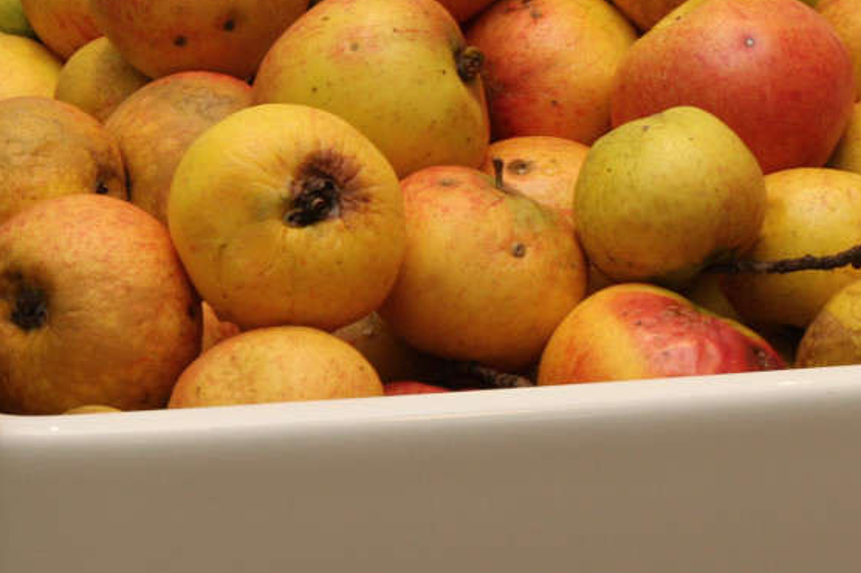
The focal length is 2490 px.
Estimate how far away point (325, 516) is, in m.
0.641
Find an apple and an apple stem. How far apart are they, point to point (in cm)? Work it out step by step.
Apple: at (648, 339), depth ≈ 71.6 cm
Apple stem: at (821, 264), depth ≈ 73.8 cm
Gap in the image plane ≈ 5.6 cm
Depth gap = 73.8 - 71.6 = 2.2 cm
Total distance = sqrt(gap in the image plane^2 + depth gap^2) = sqrt(5.6^2 + 2.2^2) = 6.0 cm
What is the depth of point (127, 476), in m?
0.632
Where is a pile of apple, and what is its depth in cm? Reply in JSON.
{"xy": [513, 109], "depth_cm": 85.3}
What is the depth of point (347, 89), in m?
0.784
